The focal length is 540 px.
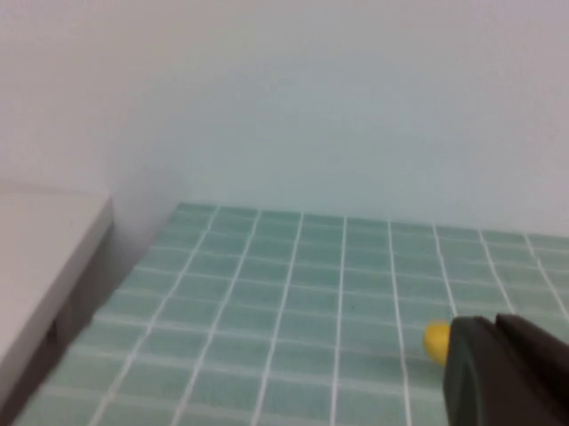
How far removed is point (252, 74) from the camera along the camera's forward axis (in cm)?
58.1

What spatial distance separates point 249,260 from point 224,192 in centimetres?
13.0

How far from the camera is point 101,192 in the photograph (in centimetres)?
67.0

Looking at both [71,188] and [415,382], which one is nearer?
[415,382]

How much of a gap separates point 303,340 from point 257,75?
0.966ft

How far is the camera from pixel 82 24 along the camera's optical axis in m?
0.57

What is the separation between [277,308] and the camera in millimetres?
482

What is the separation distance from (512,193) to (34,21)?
56.0cm

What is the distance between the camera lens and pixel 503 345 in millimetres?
95

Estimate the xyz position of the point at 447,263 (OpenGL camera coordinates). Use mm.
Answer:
(176, -45, -571)

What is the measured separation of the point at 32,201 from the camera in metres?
0.66

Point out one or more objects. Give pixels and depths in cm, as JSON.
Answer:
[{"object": "dustpan handle", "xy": [436, 342], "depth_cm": 34.5}, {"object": "white ledge", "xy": [44, 256], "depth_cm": 54.4}]

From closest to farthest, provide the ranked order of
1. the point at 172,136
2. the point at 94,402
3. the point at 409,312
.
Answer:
the point at 94,402 < the point at 409,312 < the point at 172,136

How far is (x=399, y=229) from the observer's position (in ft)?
2.09

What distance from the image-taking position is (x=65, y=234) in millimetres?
587

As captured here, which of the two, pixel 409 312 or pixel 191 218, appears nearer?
pixel 409 312

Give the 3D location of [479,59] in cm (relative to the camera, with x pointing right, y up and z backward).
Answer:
(20.1, 16.5, -55.1)

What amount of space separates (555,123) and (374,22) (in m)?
0.22
